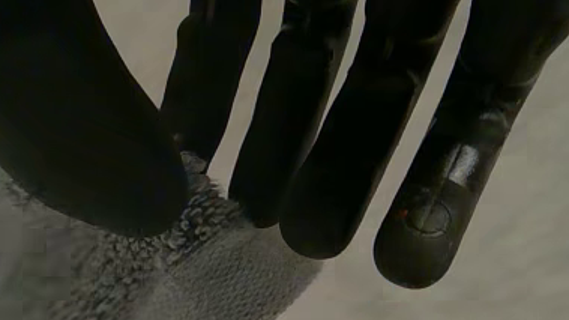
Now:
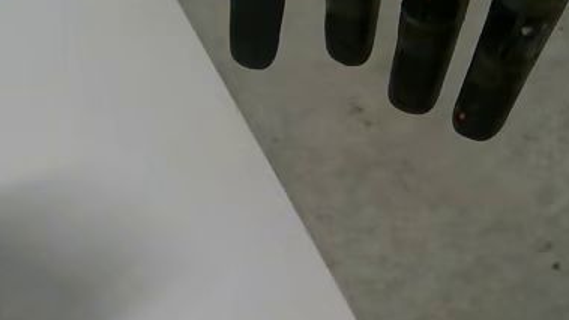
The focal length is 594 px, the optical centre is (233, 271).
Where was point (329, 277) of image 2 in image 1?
out of view
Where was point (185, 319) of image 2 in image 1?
out of view
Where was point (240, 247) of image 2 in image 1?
out of view
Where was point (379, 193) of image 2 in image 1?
out of view
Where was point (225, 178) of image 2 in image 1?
out of view
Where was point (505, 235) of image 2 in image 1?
out of view
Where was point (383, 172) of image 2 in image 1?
out of view
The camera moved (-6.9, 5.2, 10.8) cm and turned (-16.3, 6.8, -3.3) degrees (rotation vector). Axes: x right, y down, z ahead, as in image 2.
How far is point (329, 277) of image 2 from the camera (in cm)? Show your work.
Match in image 1: out of view, so can't triangulate
Depth ≈ 64.7 cm
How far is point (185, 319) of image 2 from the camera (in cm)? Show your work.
Match in image 1: out of view, so can't triangulate
Depth ≈ 38.2 cm
